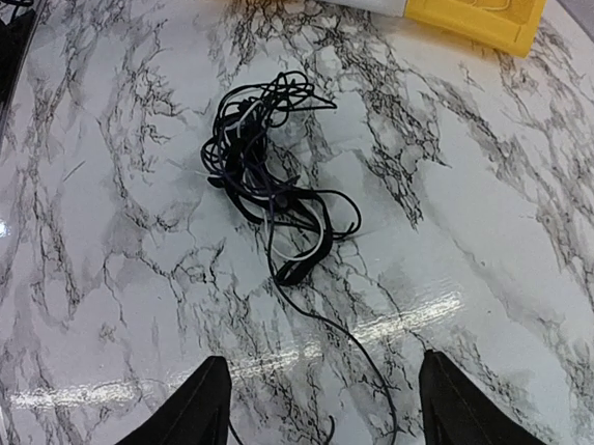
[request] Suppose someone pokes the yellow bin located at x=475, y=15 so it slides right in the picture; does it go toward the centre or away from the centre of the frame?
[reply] away from the centre
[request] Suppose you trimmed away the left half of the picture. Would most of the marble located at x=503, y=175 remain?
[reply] yes
